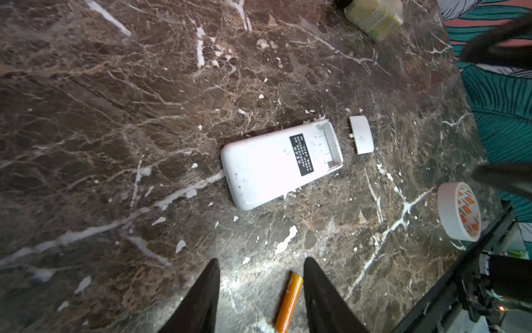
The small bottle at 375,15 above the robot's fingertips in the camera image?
yes
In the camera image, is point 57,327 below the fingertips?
yes
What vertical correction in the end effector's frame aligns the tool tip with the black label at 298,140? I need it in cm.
2.3 up
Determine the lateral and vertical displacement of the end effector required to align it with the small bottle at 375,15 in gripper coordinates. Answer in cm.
17.6 to the right, 14.4 up
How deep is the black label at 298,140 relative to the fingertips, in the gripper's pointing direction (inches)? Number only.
4.3
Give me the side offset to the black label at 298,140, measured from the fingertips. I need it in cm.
3.9 to the right
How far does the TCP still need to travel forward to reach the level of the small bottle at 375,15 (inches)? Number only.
10.8
